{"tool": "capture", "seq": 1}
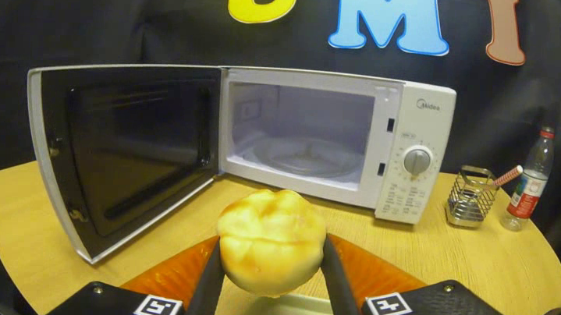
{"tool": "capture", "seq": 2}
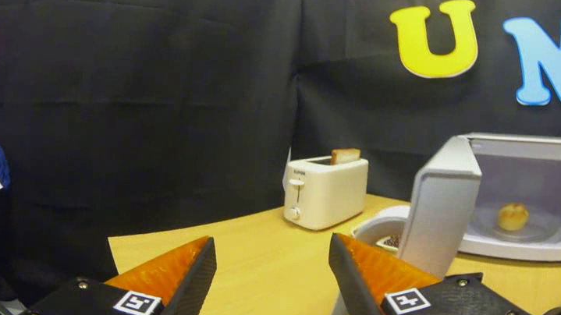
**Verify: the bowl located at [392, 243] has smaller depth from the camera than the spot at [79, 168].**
Yep

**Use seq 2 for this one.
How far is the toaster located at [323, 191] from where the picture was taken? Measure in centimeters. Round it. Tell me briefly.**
I'd estimate 53cm.

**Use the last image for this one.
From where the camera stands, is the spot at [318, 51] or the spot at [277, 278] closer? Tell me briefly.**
the spot at [277, 278]

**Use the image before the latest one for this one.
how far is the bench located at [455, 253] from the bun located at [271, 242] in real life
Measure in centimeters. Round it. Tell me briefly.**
Approximately 34cm.

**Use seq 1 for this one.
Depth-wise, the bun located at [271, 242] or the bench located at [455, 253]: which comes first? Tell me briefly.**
The bun is closer.

